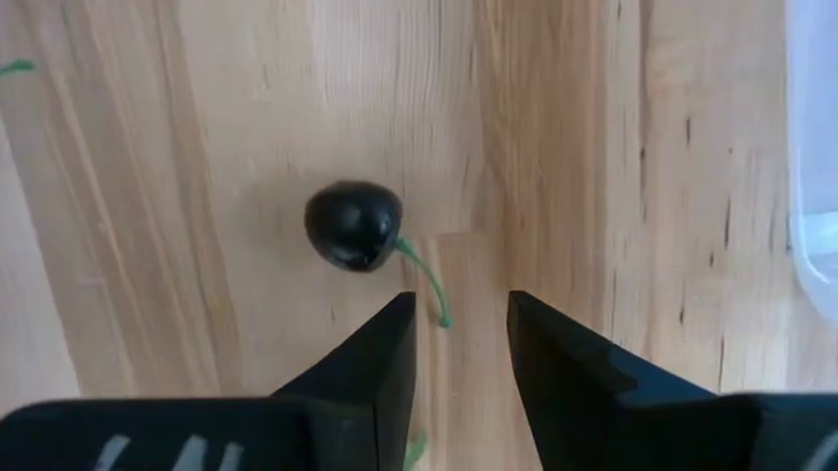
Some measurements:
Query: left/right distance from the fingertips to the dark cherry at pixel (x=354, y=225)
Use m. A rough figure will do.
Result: Something like 0.03m left.
